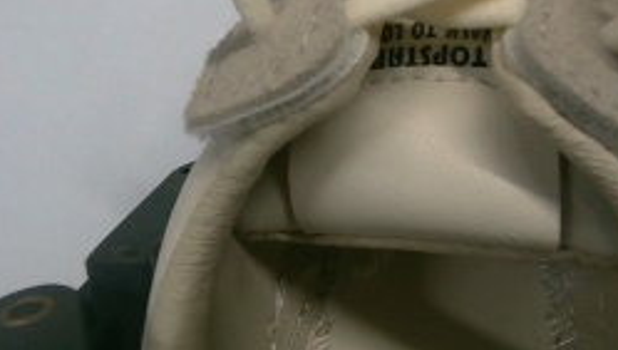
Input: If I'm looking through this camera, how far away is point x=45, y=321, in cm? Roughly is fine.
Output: About 7 centimeters.
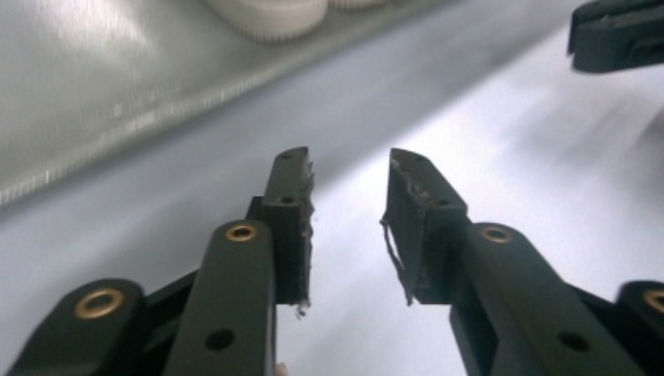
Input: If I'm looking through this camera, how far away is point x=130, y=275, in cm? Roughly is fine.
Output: About 13 centimeters.
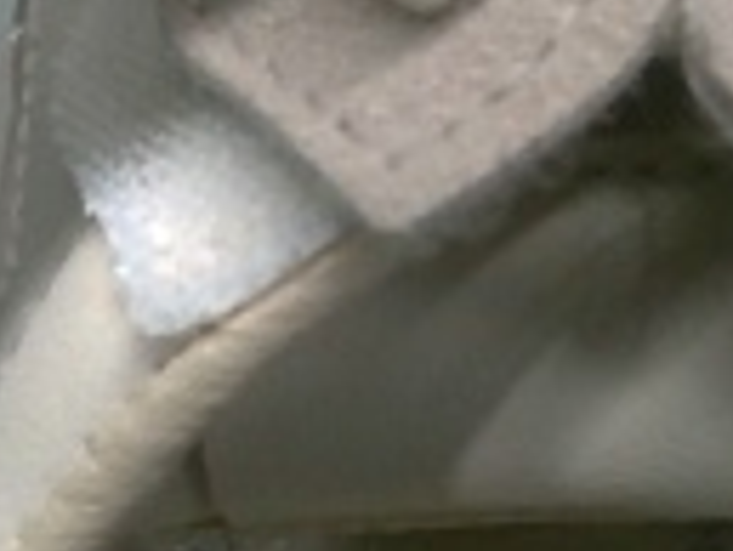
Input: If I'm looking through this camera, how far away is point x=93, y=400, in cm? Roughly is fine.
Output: About 6 centimeters.
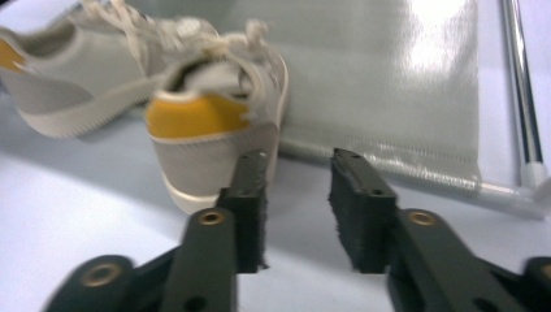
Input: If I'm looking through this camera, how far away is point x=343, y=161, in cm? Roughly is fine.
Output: About 9 centimeters.
